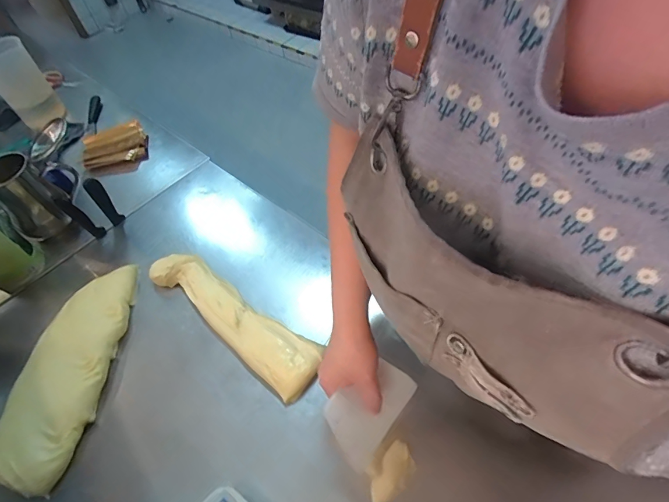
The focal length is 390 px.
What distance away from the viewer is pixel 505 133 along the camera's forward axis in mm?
216

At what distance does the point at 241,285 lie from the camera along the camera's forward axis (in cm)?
70.1

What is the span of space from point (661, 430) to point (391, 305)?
178 mm

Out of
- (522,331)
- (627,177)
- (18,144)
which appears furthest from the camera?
(18,144)

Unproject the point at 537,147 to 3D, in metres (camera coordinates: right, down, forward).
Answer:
(0.100, -0.052, 0.210)

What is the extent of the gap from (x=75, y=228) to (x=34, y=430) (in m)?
0.40

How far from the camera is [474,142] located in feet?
0.77

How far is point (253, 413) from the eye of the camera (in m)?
0.56

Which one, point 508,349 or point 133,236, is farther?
point 133,236

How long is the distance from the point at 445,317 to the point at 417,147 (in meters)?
0.12

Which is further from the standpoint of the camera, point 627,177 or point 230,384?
point 230,384

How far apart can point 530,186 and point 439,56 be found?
8.6 centimetres

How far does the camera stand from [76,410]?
1.774 feet

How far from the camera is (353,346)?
0.47 m

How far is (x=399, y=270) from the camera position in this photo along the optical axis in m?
0.29

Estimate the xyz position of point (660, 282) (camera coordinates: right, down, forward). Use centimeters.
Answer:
(13.0, 1.3, 17.4)

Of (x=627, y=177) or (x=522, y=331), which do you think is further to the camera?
(x=522, y=331)

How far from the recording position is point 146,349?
0.62m

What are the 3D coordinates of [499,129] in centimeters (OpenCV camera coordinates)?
(8.7, -6.5, 22.1)

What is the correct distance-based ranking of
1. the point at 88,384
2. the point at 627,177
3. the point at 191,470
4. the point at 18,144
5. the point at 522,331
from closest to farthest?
the point at 627,177, the point at 522,331, the point at 191,470, the point at 88,384, the point at 18,144

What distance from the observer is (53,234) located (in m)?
0.73

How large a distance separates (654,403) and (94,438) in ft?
2.07

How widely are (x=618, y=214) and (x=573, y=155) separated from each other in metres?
0.03
